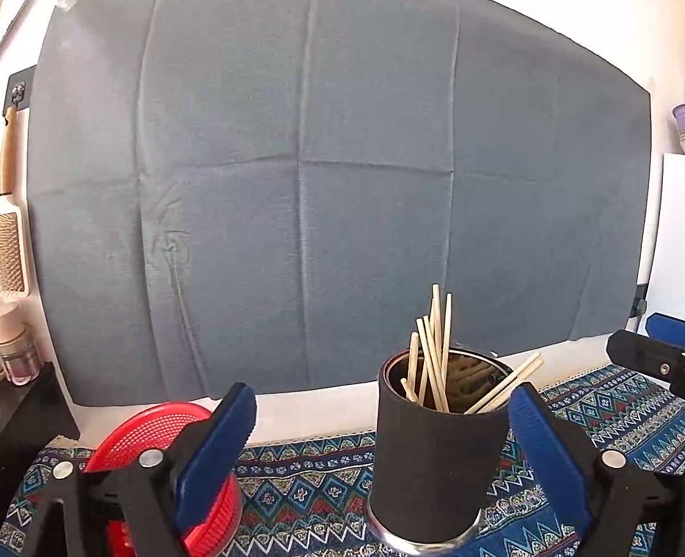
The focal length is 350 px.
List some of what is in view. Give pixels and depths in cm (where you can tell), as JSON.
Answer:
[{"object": "black matte cylindrical holder", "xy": [439, 467], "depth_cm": 20.6}, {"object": "red mesh plastic basket", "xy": [144, 430]}, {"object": "grey creased cloth", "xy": [326, 178], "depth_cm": 40.5}]

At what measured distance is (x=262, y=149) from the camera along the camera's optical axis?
37.9cm

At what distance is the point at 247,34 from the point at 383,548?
55.9 centimetres

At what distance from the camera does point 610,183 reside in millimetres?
531

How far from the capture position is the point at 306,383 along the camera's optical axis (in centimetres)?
47.9

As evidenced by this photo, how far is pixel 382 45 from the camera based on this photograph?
374 mm

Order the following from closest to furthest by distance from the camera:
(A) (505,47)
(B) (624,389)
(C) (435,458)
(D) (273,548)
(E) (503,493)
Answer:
(C) (435,458)
(D) (273,548)
(E) (503,493)
(A) (505,47)
(B) (624,389)

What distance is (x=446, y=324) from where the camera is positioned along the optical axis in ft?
0.934

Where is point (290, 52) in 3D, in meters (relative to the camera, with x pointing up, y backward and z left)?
(0.270, -0.354, 0.069)

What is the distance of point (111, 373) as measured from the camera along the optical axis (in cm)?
40.1

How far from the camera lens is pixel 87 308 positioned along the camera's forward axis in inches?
14.66

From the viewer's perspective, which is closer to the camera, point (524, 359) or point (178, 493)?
point (178, 493)

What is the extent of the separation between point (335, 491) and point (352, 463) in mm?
46

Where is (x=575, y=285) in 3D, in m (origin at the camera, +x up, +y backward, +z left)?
(-0.011, -0.569, -0.448)

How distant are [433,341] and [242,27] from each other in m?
0.411

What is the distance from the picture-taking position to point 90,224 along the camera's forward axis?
0.348 m

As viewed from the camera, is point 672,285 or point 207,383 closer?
point 207,383

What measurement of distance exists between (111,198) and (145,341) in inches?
7.33
